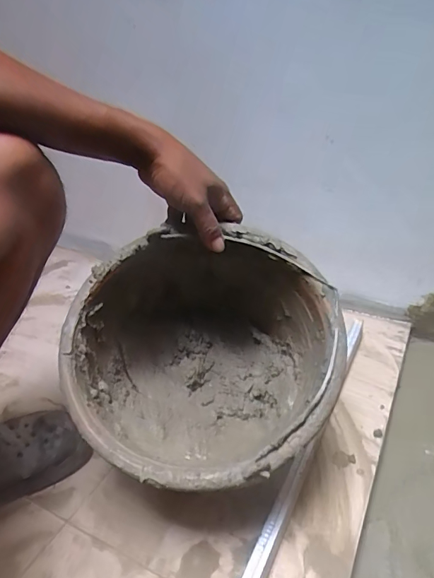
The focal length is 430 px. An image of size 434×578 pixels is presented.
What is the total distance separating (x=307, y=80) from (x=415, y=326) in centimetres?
52.7

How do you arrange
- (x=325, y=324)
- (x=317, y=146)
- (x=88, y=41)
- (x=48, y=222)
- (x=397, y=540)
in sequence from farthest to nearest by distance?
(x=88, y=41), (x=317, y=146), (x=397, y=540), (x=325, y=324), (x=48, y=222)

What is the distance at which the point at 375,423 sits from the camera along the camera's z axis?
59.5 cm

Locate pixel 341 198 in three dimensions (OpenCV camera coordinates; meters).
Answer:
(0.229, -0.168, 0.792)

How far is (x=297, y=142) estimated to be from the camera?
69.0 centimetres

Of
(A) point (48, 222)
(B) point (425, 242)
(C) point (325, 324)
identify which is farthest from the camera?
(B) point (425, 242)

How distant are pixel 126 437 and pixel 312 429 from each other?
189 millimetres

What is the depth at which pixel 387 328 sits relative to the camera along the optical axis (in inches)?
31.21

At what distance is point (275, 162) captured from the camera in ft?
2.645

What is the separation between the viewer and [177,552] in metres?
0.462

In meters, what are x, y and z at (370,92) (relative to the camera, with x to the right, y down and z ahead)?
(0.145, -0.187, 0.407)

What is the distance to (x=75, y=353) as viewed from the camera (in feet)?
1.444

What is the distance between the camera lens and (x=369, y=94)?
0.413m

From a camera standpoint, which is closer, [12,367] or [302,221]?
[12,367]

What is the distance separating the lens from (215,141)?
865mm

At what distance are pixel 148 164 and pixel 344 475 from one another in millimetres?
436

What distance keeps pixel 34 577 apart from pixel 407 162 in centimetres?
69.5

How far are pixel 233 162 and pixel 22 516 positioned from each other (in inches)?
27.71

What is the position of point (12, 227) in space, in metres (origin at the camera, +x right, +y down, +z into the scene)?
(-0.181, -0.055, 0.379)

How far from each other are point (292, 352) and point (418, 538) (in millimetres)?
256

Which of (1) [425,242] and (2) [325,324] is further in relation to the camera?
(1) [425,242]

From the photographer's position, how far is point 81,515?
0.505 meters

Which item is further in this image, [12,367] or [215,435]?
[12,367]
